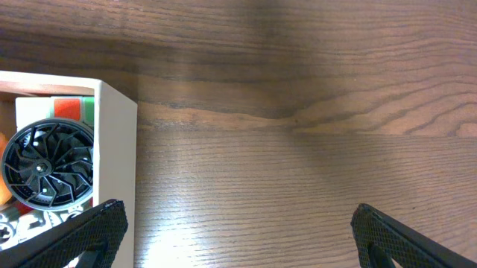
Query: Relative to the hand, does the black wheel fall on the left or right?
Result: In the photo, the black wheel is found to the left of the gripper.
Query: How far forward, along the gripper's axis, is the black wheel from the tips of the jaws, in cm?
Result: The approach depth from the fingertips to the black wheel is about 4.0 cm.
